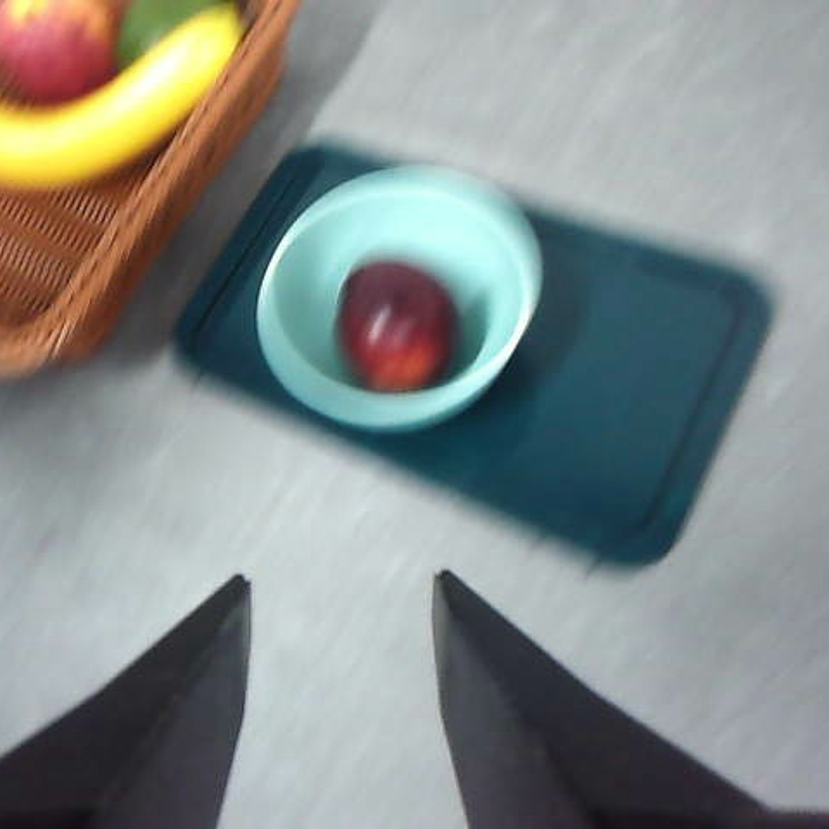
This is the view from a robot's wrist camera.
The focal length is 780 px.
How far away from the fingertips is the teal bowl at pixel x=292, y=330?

24.3 cm

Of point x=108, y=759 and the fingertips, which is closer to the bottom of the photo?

point x=108, y=759

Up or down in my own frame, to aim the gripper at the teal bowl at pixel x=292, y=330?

down

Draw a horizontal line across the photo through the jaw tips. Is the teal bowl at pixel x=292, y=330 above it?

yes

